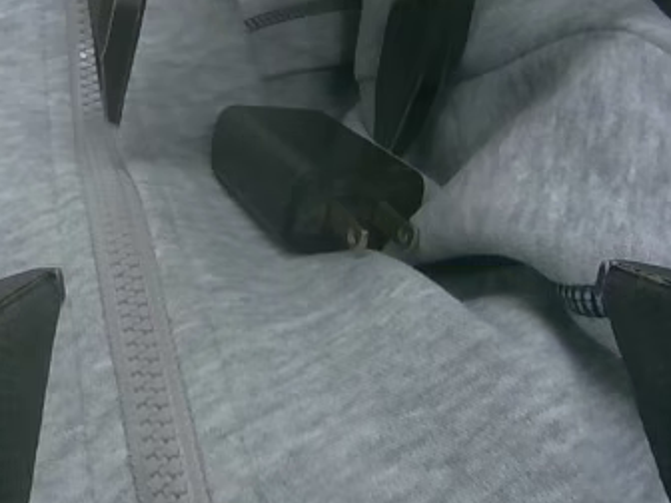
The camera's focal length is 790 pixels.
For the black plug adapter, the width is 50mm.
